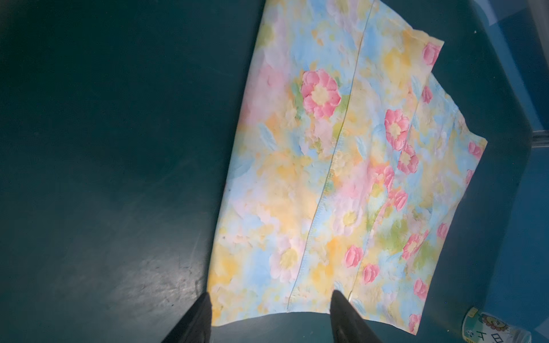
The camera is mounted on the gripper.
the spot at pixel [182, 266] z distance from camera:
7 in.
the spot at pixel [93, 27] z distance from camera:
5 in.
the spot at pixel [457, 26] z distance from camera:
12 in.
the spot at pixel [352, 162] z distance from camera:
9 in.
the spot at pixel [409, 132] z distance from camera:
11 in.
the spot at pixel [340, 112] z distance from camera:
8 in.
